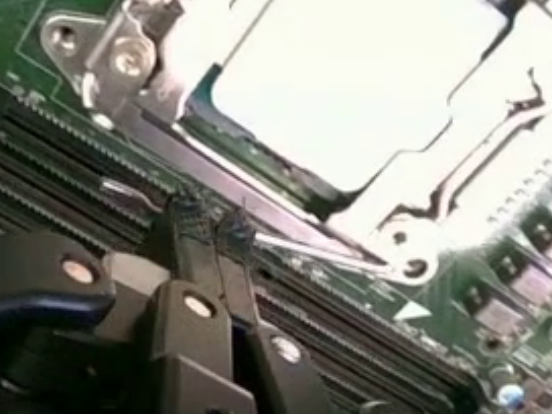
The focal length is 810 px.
i need the depth for pixel [7, 3]
[a] 6.1 inches [b] 2.9 inches
Answer: [a] 6.1 inches
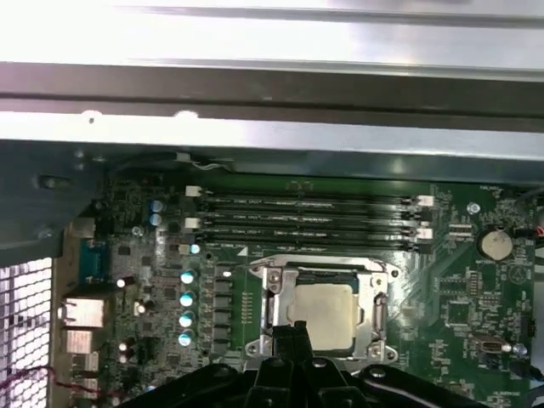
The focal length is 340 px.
i need the depth for pixel [196, 73]
[a] 3.1 inches [b] 1.3 inches [c] 2.0 inches
Answer: [a] 3.1 inches
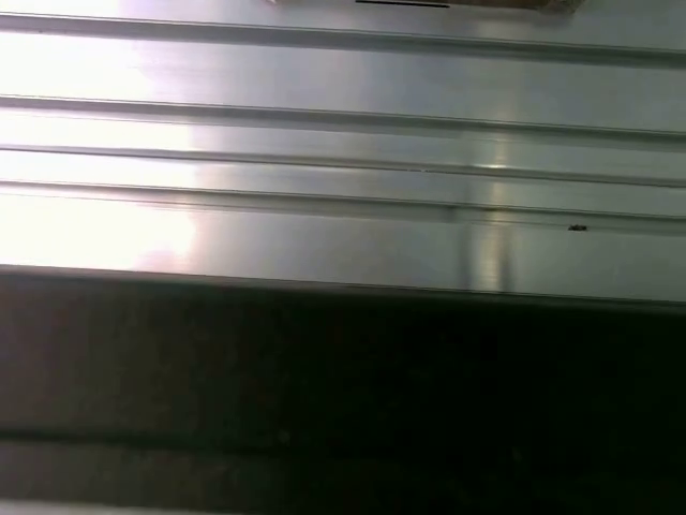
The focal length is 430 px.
i need the depth for pixel [349, 215]
[a] 14.9 inches [b] 8.1 inches [c] 27.1 inches
Answer: [b] 8.1 inches
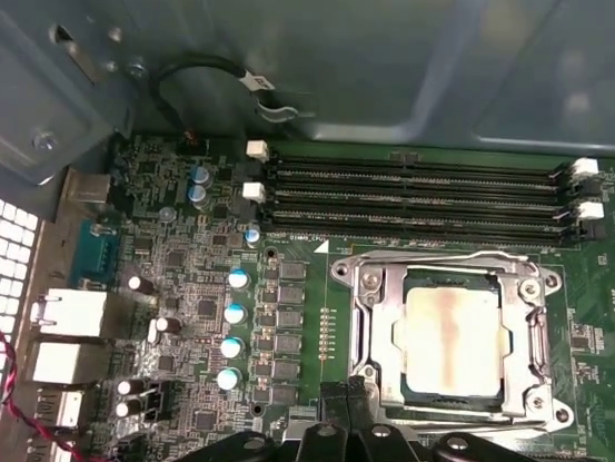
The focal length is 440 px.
i need the depth for pixel [336, 322]
[a] 11.3 inches [b] 7.5 inches
Answer: [b] 7.5 inches
